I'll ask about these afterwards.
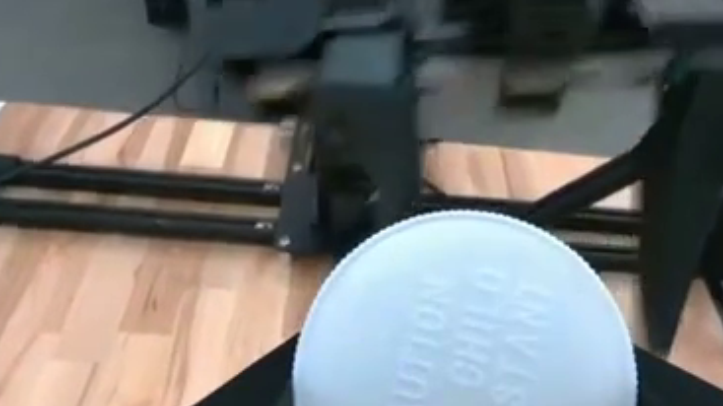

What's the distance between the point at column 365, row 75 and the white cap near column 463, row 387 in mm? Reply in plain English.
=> approx 111 millimeters
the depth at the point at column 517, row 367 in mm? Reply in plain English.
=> 80 millimeters or so.
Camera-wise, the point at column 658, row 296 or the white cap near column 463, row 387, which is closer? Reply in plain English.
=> It looks like the white cap near column 463, row 387 is nearer.
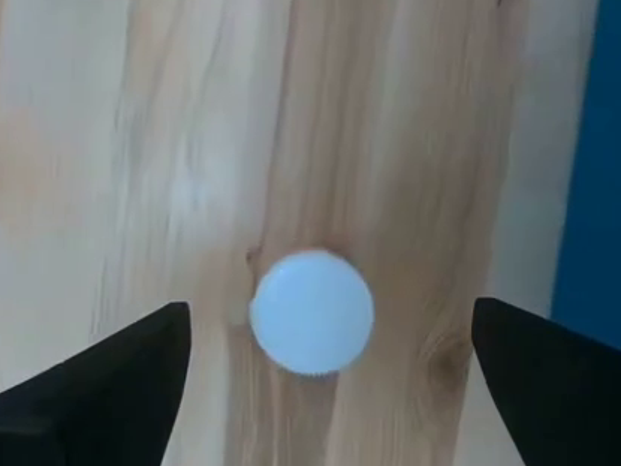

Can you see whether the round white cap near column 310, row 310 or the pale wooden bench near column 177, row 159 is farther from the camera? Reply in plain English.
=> The pale wooden bench sits farther back.
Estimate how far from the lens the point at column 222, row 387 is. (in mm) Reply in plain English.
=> Depth: 163 millimeters.
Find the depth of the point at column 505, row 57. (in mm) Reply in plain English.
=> Roughly 158 millimeters from the viewpoint.
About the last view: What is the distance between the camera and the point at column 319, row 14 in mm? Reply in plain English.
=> 157 millimeters from the camera.
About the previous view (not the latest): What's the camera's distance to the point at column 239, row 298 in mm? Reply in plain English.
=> Depth: 564 millimeters.
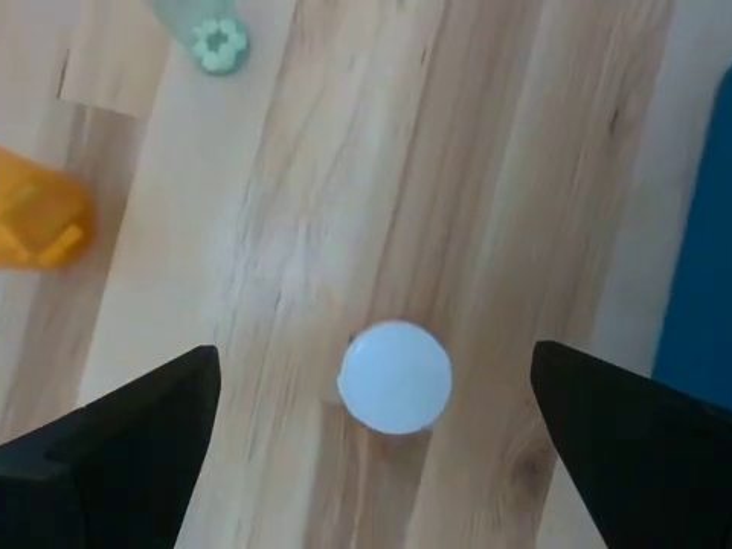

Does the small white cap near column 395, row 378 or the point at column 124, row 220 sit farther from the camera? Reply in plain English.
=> The point at column 124, row 220, it's more distant.
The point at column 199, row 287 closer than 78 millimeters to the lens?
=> No
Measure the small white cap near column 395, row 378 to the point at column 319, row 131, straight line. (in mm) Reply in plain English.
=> Best guess: 102 millimeters.
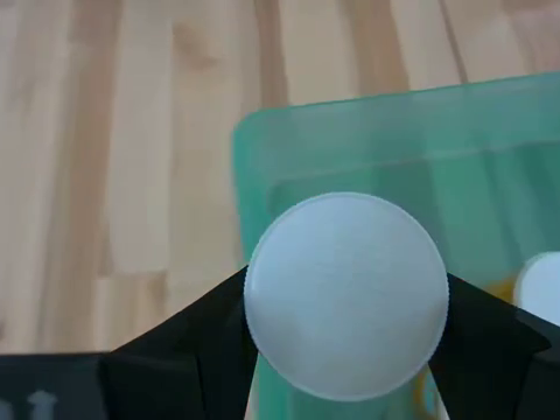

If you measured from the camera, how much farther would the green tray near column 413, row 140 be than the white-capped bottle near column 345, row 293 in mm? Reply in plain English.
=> Approximately 174 millimeters.
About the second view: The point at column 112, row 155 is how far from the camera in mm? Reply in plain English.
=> Maybe 158 millimeters.
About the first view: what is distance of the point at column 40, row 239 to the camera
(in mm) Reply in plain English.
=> About 595 millimeters.
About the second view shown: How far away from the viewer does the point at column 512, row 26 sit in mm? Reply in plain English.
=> That's 158 millimeters.
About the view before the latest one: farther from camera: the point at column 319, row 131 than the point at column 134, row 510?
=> Yes
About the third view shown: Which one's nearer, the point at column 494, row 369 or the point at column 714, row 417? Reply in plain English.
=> Pretty sure it's the point at column 714, row 417.
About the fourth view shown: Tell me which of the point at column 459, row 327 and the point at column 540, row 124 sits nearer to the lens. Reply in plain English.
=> It's the point at column 459, row 327.
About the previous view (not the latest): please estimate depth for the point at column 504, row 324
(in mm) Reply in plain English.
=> I'd say 174 millimeters.
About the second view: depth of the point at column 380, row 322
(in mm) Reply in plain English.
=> 163 millimeters.
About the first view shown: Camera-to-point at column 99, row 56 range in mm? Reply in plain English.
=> 2427 millimeters.
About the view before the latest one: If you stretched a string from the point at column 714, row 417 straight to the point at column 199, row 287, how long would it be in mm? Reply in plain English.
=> I'd say 151 millimeters.
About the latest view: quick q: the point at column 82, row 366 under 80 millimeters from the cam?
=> Yes
